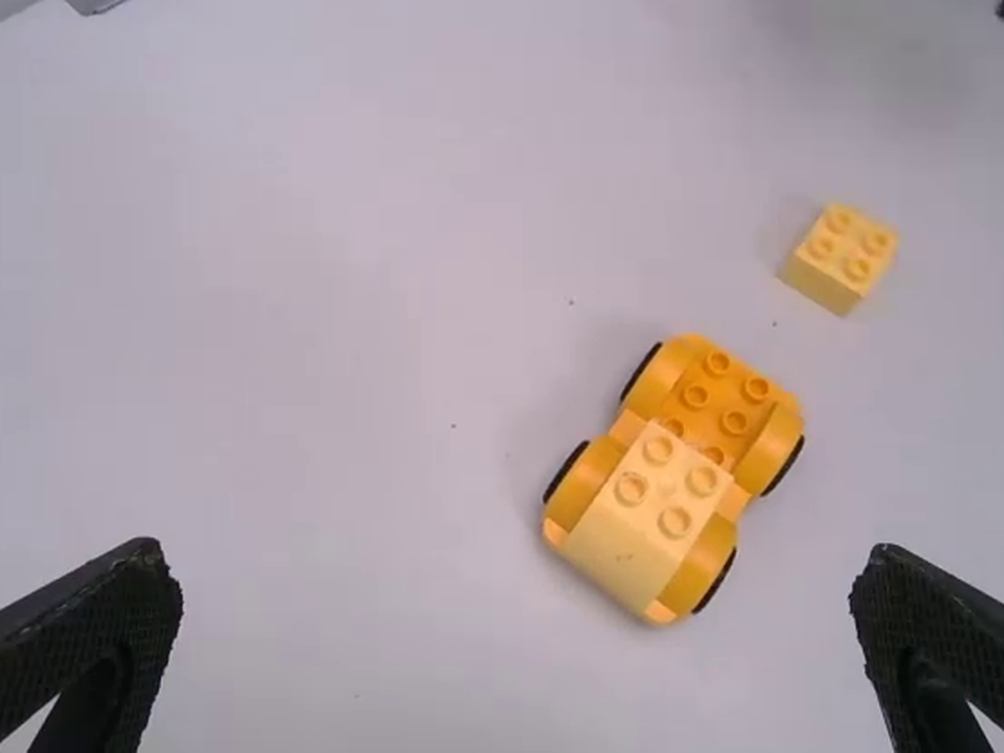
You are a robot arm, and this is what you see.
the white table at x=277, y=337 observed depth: 11.1 in
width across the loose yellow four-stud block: 1.3 in
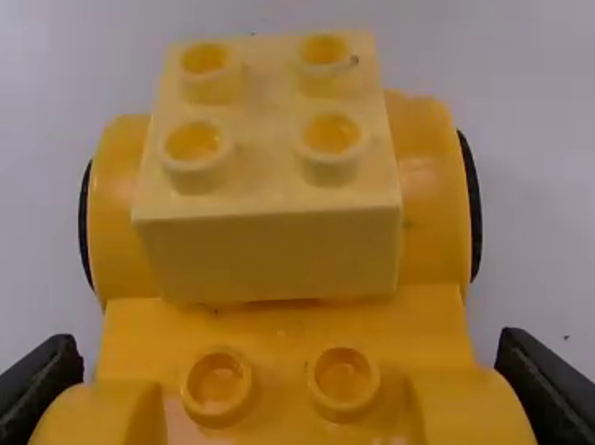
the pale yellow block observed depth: 3.2 in
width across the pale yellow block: 1.3 in
